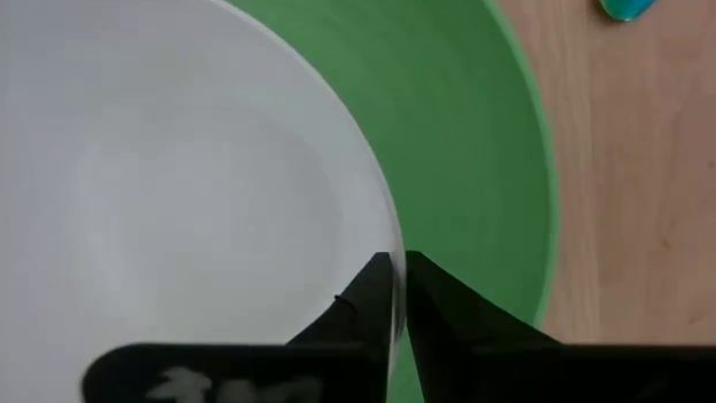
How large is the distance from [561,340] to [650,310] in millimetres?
38

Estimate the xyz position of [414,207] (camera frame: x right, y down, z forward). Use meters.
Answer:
(0.022, 0.002, 0.145)

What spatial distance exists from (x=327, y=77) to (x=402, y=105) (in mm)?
31

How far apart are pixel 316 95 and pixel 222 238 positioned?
0.217 feet

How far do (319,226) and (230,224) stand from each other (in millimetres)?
35

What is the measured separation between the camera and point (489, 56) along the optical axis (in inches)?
5.38

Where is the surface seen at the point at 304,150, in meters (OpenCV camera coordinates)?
(-0.018, -0.018, 0.128)

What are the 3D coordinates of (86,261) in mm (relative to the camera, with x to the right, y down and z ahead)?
(-104, 23, 141)

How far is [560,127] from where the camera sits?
14.5cm

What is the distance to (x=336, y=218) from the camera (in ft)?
0.43

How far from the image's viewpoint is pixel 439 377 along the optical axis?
71 mm

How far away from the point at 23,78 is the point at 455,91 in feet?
0.46

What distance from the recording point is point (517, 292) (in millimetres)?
129

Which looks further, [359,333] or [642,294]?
[642,294]

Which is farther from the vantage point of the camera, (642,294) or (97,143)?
(642,294)

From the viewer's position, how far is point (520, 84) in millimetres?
137

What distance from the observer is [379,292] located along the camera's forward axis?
0.08 meters

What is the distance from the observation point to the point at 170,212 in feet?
0.47

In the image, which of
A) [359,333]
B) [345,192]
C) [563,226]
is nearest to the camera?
[359,333]

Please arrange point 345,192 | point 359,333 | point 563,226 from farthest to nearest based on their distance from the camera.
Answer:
1. point 563,226
2. point 345,192
3. point 359,333

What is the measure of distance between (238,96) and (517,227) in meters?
0.11

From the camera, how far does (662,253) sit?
0.491 feet
